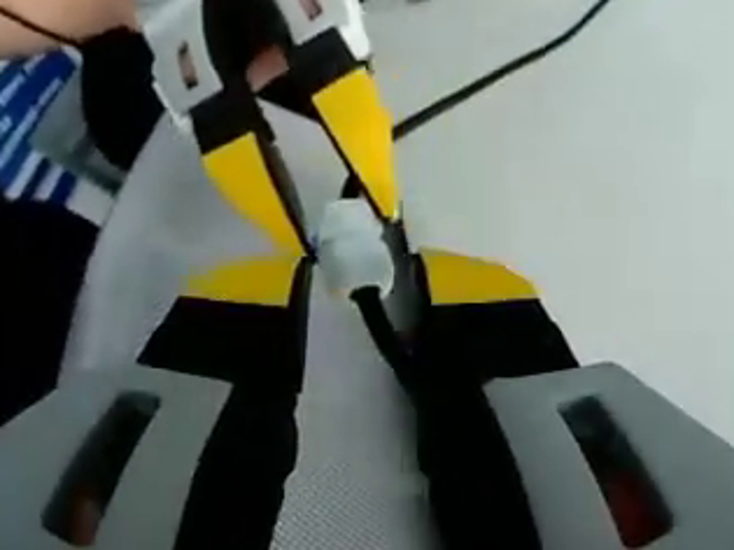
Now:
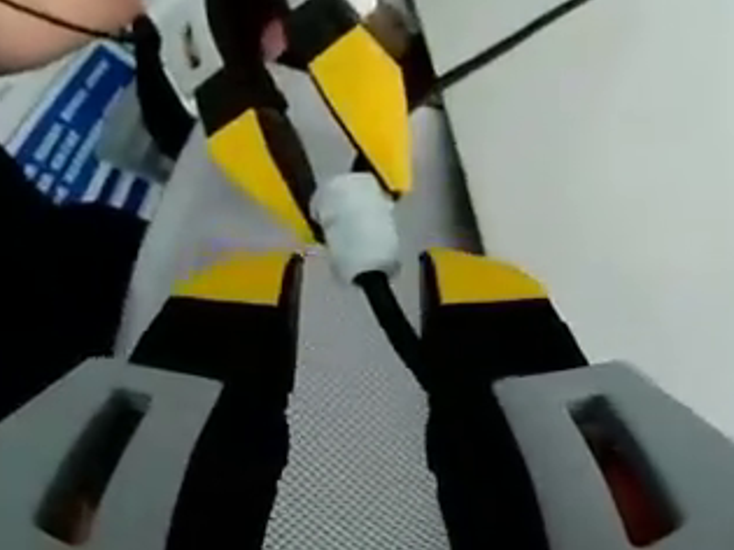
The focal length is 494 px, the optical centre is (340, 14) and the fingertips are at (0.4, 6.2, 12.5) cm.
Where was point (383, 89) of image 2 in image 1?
[376, 127]
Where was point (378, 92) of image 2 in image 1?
[372, 129]
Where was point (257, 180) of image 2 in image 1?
[251, 199]
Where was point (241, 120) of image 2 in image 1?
[239, 141]
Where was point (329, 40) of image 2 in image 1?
[331, 78]
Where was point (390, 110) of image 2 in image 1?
[381, 146]
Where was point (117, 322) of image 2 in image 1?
[68, 324]
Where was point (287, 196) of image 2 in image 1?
[283, 216]
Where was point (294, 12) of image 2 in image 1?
[298, 48]
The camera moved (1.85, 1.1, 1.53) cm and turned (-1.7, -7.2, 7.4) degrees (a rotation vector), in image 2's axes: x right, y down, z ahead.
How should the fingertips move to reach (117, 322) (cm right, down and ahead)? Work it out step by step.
Same point in image 1: (68, 324)
Lens distortion: too large to triangulate
Depth by eye ≈ 21.7 cm
Right of the camera ≈ -12.5 cm
Down from the camera ≈ 17.3 cm
Offset = (right, down, depth) − fingertips = (-12.5, 17.3, 21.7) − (0.4, 6.2, 12.5) = (-12.9, 11.1, 9.2) cm
Between the fingers? no
